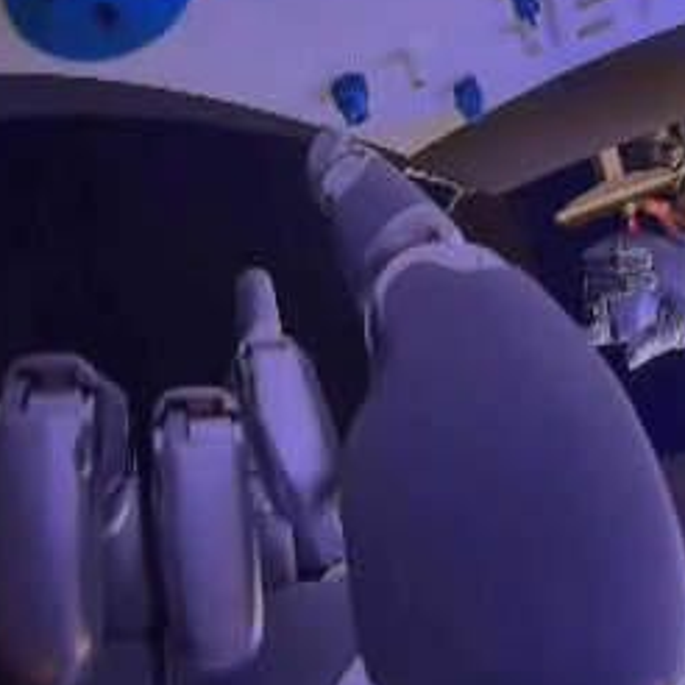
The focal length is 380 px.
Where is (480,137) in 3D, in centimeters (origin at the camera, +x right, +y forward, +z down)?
(14.5, 36.2, -17.5)

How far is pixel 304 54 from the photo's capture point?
0.170m

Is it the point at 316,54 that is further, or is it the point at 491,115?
the point at 491,115

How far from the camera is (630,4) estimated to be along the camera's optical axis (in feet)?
0.517

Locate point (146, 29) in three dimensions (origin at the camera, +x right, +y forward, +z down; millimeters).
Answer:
(-64, 98, -82)

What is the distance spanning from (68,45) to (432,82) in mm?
220

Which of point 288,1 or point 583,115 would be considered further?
point 583,115

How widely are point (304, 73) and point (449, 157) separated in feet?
0.854

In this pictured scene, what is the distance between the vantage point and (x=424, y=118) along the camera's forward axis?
0.286 metres

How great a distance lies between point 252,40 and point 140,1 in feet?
0.232

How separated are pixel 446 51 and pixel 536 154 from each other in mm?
356

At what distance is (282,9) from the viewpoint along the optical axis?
5.39 inches

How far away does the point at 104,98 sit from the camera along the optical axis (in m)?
0.140

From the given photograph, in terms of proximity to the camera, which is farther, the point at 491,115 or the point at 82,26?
the point at 491,115

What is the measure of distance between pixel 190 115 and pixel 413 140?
0.211 m

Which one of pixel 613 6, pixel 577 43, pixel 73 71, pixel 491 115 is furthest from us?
pixel 491 115

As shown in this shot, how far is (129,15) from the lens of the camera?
0.089 m

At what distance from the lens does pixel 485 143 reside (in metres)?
0.383

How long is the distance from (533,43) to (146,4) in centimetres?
20.8

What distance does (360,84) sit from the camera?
20.0cm

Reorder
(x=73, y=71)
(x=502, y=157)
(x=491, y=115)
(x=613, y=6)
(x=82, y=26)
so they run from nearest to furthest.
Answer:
(x=82, y=26)
(x=73, y=71)
(x=613, y=6)
(x=491, y=115)
(x=502, y=157)

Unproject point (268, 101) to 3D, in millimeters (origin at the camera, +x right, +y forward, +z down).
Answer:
(-43, 199, -111)

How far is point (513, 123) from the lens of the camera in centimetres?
34.5
